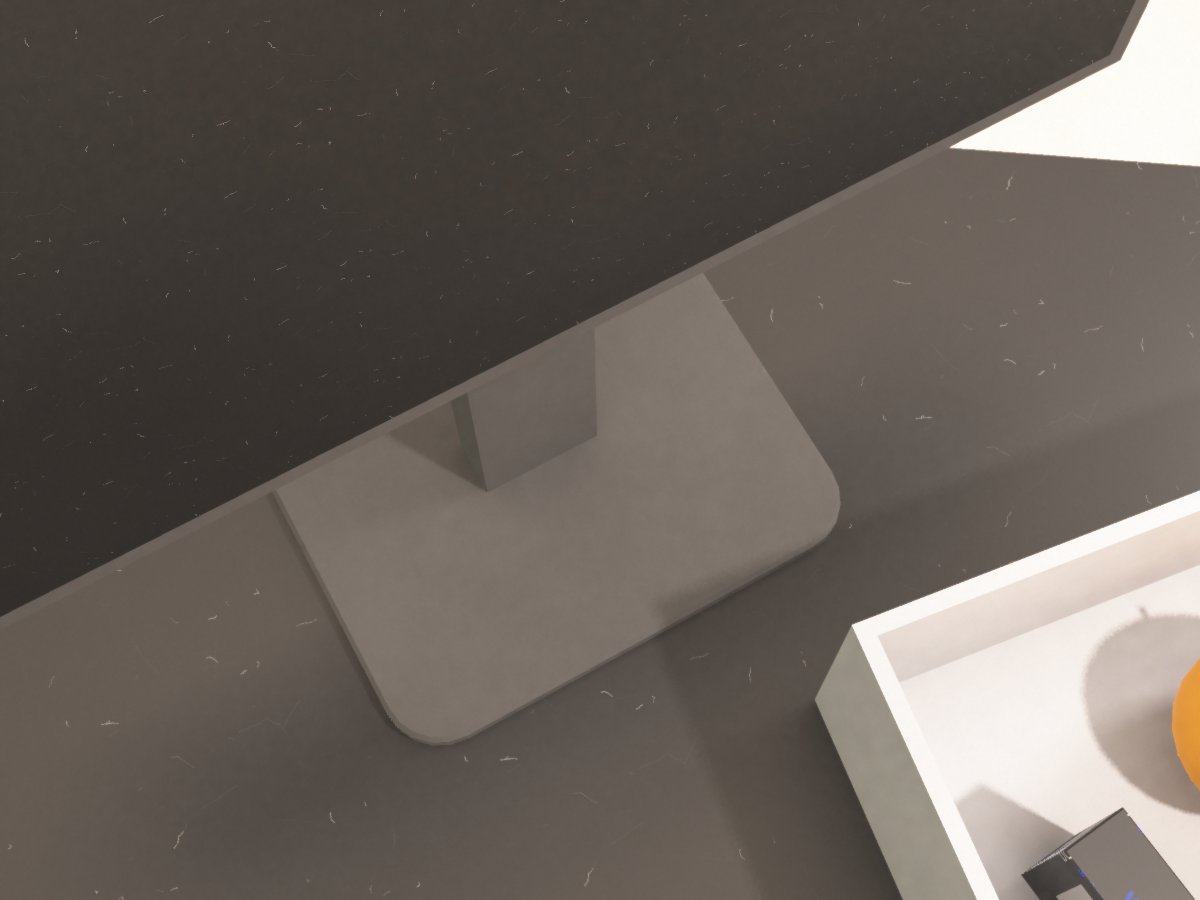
Operator: What depth would a depth sensor at the camera report for the monitor at column 435, row 257 in cm? Leave out the unit.
Robot: 51.5
Operator: What distance separates pixel column 428, row 645 from the monitor at column 435, row 257 in cm? Leave out the unit.
Robot: 25.0
Operator: What is the depth value of pixel column 627, row 869 in cm? Leave out the unit.
Robot: 69.6
Operator: Which of pixel column 423, row 423 and pixel column 936, row 630 is at the front, depth-wise?
Robot: pixel column 936, row 630
Operator: Quick check: how far is pixel column 475, row 544 from pixel column 936, row 630 in cm? Leave out the unit.
Robot: 20.6
Operator: How far back from the lens is pixel column 940, row 551 in cm? Leave out the unit.
Robot: 74.4
Operator: camera to pixel column 428, row 645 distance pls
Report lengths in cm. Leave out the unit.
Robot: 72.0
